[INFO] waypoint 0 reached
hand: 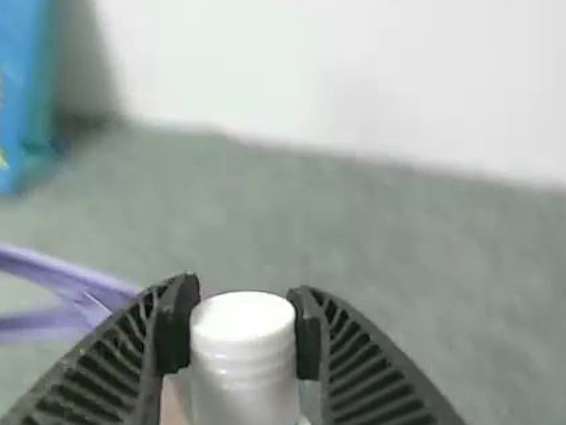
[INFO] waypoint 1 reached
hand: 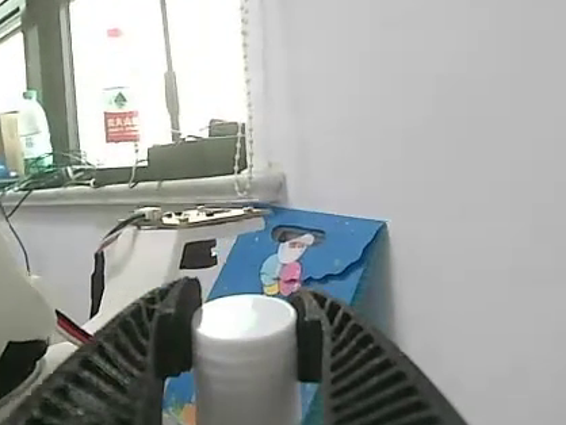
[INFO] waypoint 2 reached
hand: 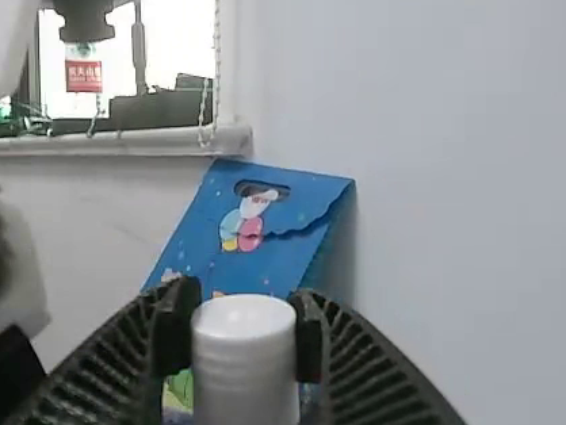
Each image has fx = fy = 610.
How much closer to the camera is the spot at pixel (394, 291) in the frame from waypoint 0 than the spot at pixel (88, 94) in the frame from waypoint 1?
33.7 in
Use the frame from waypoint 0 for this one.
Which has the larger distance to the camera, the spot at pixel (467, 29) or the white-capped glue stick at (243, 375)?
the spot at pixel (467, 29)
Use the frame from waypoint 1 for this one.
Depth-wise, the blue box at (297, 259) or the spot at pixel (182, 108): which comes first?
the blue box at (297, 259)
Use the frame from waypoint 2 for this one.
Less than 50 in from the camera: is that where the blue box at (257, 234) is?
yes
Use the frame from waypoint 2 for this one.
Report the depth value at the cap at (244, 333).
4.5 in
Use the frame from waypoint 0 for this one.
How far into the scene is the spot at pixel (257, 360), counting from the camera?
4.5 in
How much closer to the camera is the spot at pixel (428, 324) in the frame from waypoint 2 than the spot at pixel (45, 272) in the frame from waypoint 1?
23.7 in
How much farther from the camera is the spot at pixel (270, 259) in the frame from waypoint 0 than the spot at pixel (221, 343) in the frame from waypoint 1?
14.0 in
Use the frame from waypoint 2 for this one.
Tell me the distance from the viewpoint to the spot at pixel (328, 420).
3.5 in
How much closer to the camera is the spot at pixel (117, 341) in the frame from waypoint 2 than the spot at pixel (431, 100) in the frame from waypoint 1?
16.8 in
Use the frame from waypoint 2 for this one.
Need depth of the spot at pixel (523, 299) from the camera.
17.8 in
